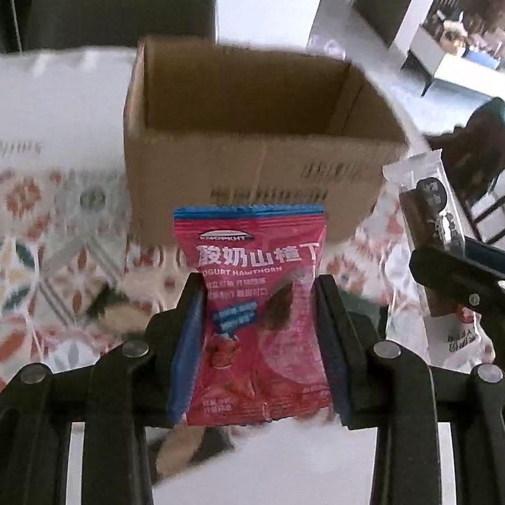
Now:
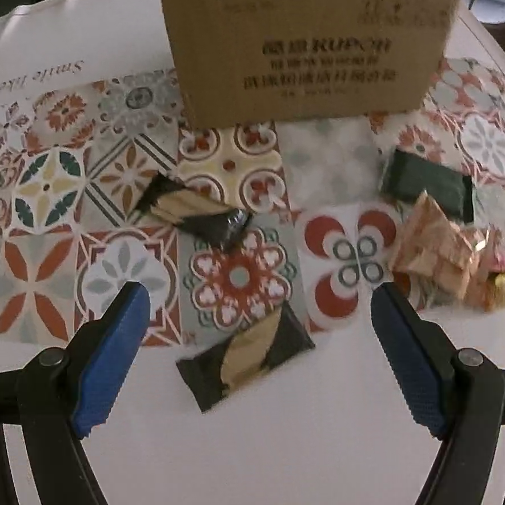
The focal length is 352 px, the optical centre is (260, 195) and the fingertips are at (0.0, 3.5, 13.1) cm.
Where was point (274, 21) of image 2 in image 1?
[223, 173]
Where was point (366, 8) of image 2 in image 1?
[309, 168]
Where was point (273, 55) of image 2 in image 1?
[220, 198]
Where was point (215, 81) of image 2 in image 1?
[164, 214]
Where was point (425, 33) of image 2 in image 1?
[361, 186]
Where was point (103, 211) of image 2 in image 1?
[54, 310]
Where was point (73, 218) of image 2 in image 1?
[28, 311]
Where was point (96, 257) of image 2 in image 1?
[48, 353]
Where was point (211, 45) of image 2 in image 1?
[163, 187]
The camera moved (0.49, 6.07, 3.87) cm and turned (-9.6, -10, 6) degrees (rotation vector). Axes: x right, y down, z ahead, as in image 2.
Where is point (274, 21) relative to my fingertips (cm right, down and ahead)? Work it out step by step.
Match in image 1: (223, 173)
Lens distortion: too large to triangulate
Estimated depth ≈ 22.1 cm
Right of the camera ≈ 1.0 cm
Down from the camera ≈ -12.0 cm
Offset = (right, down, depth) − fingertips = (1.0, -12.0, 22.1) − (0.0, 3.5, 13.1) = (1.0, -15.5, 9.0) cm
Between the fingers? no
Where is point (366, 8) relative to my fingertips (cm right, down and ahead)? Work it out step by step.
Match in image 1: (309, 168)
Lens distortion: too large to triangulate
Estimated depth ≈ 21.6 cm
Right of the camera ≈ 7.5 cm
Down from the camera ≈ -13.2 cm
Offset = (right, down, depth) − fingertips = (7.5, -13.2, 21.6) − (0.0, 3.5, 13.1) = (7.5, -16.7, 8.5) cm
Between the fingers? no
